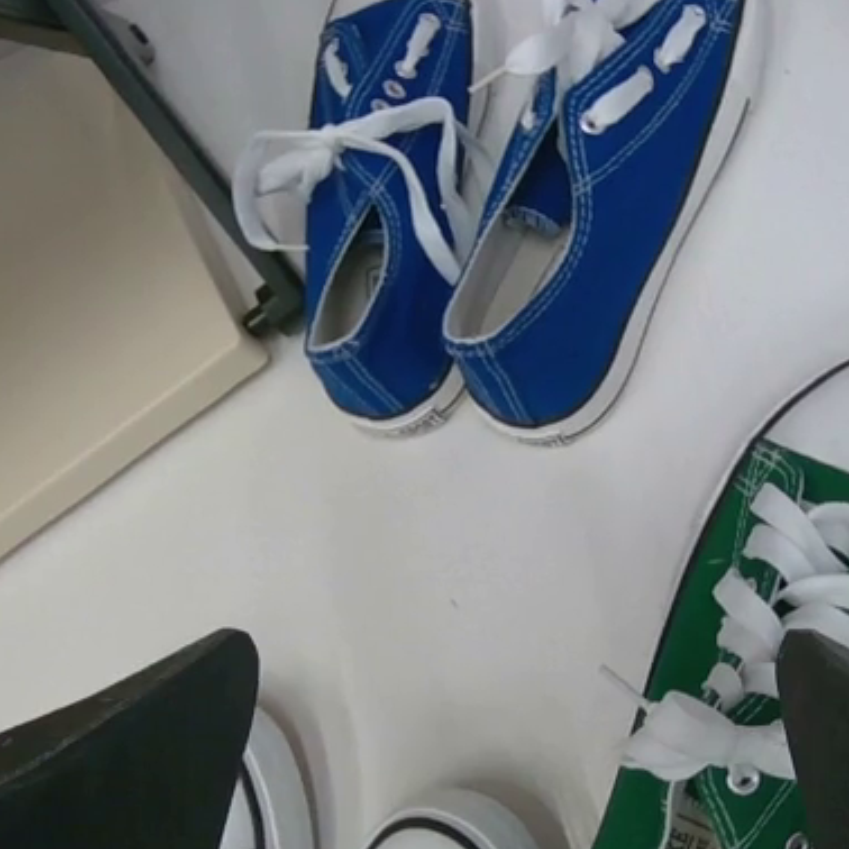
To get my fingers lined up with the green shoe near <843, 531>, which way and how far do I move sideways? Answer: 10.0 cm right
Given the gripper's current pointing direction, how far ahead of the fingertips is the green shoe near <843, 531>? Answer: About 9.5 cm
